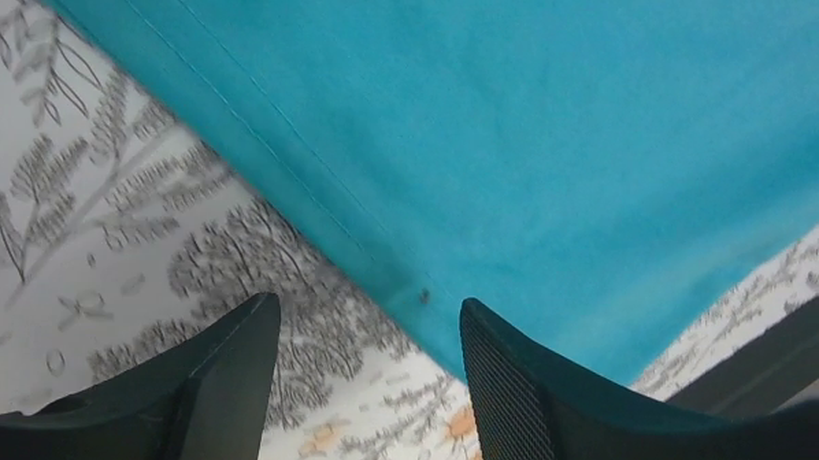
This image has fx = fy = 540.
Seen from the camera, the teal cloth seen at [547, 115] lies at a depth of 158 mm.
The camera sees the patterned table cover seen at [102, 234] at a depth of 124 mm.
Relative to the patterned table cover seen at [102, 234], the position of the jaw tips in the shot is lower.
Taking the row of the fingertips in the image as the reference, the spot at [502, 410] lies below it.
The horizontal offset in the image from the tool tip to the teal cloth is 53 mm to the right.
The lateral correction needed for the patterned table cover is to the left.
